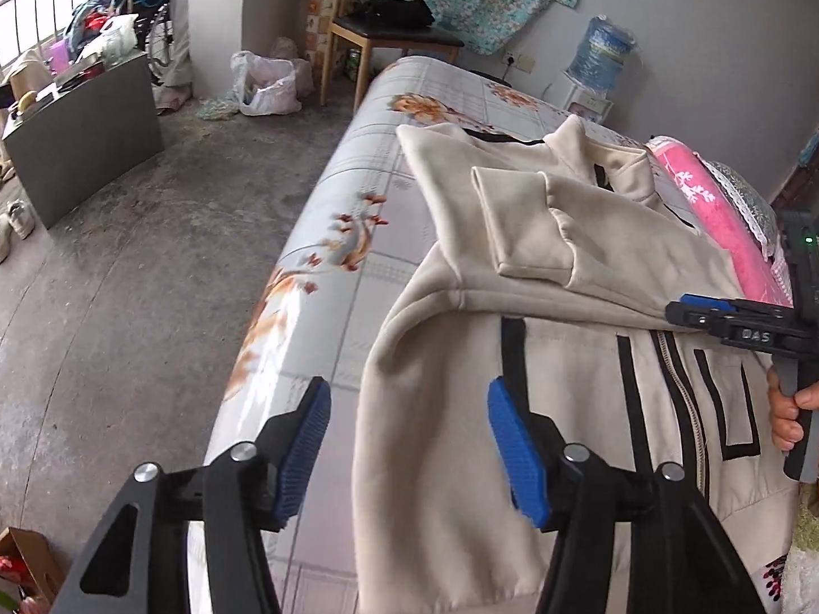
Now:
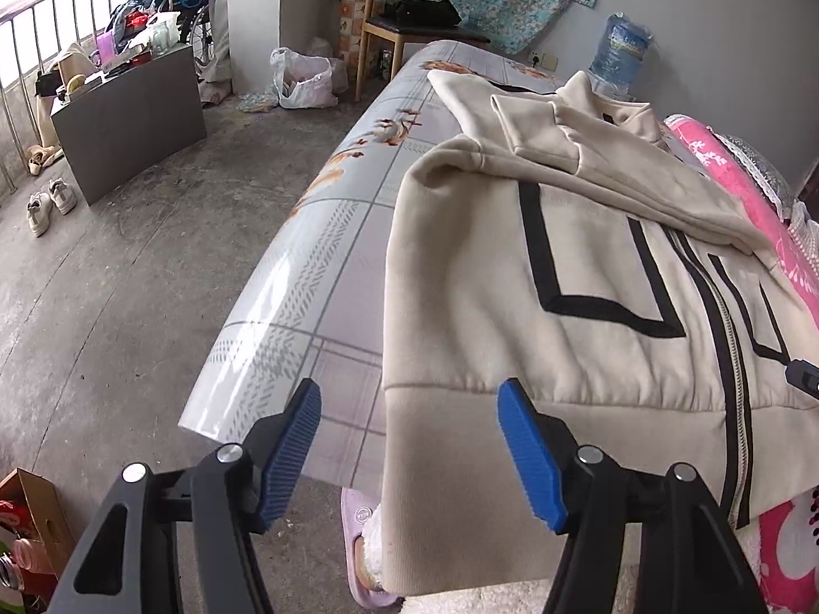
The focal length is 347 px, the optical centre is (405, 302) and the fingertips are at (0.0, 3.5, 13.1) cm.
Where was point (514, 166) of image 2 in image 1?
[498, 300]
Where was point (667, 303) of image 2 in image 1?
[643, 446]
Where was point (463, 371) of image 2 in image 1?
[431, 599]
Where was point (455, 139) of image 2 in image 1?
[428, 270]
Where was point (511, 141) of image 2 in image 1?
[496, 253]
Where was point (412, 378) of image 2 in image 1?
[387, 611]
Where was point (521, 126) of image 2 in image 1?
[508, 223]
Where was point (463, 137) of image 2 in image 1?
[439, 262]
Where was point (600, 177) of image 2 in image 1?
[593, 288]
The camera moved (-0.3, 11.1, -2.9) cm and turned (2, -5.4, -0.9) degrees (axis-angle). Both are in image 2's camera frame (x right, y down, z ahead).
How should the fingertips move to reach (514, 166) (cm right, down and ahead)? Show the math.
Same point in image 1: (498, 300)
Lens distortion: too large to triangulate
Estimated depth ≈ 24.3 cm
Right of the camera ≈ 8.4 cm
Down from the camera ≈ -10.5 cm
From the fingertips = (right, down, depth) - fingertips = (8.4, -10.5, 24.3) - (0.0, 3.5, 13.1) = (8.4, -14.0, 11.2) cm
Between the fingers? no
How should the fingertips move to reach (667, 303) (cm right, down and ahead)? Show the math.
Same point in image 1: (643, 446)
Lens distortion: too large to triangulate
Estimated depth ≈ 19.5 cm
Right of the camera ≈ 18.6 cm
Down from the camera ≈ 0.1 cm
From the fingertips = (right, down, depth) - fingertips = (18.6, 0.1, 19.5) - (0.0, 3.5, 13.1) = (18.6, -3.4, 6.4) cm
Between the fingers? no
